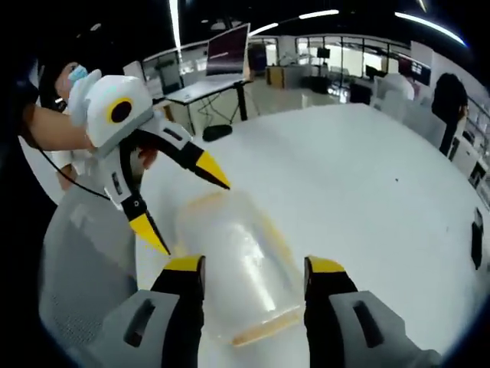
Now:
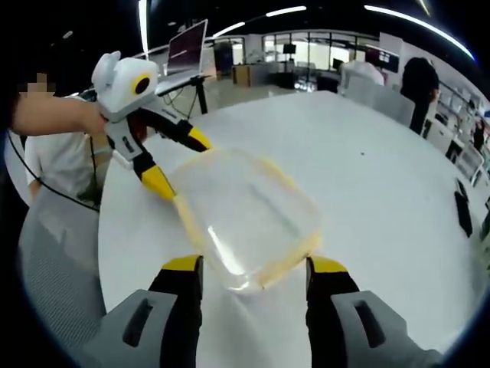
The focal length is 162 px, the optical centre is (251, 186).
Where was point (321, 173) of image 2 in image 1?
[360, 198]
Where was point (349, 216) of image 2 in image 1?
[380, 242]
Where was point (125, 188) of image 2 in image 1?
[166, 191]
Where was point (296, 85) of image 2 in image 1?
[329, 90]
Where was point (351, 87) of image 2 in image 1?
[386, 101]
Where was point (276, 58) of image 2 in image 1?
[310, 61]
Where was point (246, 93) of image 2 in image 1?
[280, 96]
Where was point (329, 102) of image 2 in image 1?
[366, 117]
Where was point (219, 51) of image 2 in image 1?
[252, 51]
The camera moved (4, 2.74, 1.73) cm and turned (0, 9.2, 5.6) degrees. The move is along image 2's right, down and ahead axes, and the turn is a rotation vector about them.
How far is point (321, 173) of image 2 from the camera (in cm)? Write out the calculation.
Same point in image 1: (360, 198)
Lens distortion: too large to triangulate
Depth ≈ 27.2 cm
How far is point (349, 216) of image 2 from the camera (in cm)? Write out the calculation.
Same point in image 1: (380, 242)
Lens distortion: too large to triangulate
Depth ≈ 20.5 cm
